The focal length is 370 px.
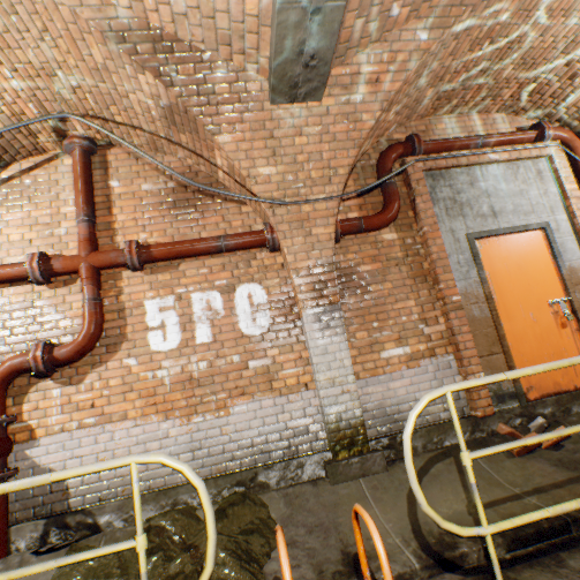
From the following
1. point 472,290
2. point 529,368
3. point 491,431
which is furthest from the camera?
point 472,290

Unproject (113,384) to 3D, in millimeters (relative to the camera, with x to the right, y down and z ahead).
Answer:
(-1906, 1027, 4035)

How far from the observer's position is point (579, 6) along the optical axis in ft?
12.8

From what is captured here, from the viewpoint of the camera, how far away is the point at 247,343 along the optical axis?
4287 millimetres

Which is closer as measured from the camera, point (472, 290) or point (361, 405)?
point (361, 405)

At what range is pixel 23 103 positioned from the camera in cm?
386

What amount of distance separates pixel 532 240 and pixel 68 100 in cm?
586

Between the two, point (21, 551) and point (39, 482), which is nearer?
point (39, 482)

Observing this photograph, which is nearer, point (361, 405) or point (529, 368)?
point (529, 368)

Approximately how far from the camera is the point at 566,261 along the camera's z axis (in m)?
4.89

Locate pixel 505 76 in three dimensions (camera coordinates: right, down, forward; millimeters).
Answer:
(2831, -2792, 4783)

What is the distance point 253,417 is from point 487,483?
2410 millimetres

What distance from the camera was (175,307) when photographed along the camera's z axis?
14.1ft

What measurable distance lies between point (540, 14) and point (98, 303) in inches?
226

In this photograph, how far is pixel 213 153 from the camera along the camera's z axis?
424cm

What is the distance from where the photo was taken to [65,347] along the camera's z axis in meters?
3.91

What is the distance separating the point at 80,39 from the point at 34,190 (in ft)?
6.55

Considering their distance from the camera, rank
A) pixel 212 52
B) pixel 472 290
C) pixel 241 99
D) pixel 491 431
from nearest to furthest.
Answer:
pixel 212 52 < pixel 241 99 < pixel 491 431 < pixel 472 290

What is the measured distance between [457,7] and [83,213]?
446 centimetres

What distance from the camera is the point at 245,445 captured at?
13.2 ft

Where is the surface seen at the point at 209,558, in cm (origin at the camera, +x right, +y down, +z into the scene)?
(-39, 130, 179)

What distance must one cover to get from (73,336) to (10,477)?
1.47 metres

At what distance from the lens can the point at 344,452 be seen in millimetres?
3924
